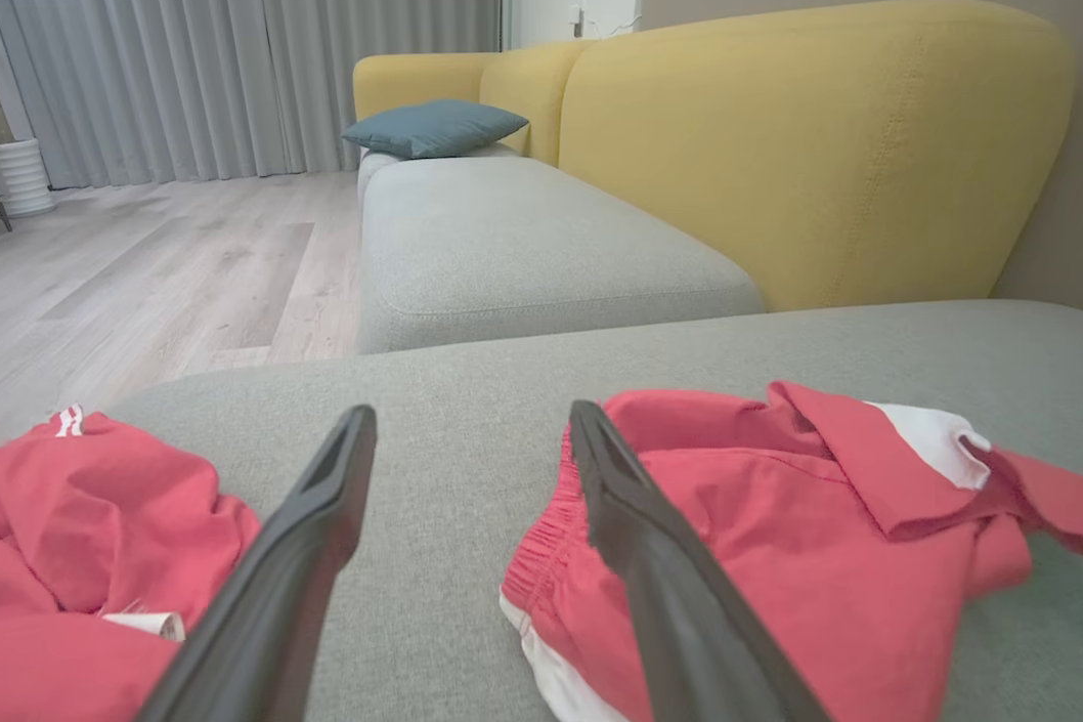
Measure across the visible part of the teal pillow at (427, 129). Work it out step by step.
Actual size ≈ 64.8 cm
Edge pixels: (343, 137), (528, 120)
Size in pixels = √((528 - 343)² + (137 - 120)²) = 186 px
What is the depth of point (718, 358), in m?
0.410
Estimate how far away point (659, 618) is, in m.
0.065
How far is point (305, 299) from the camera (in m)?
1.508
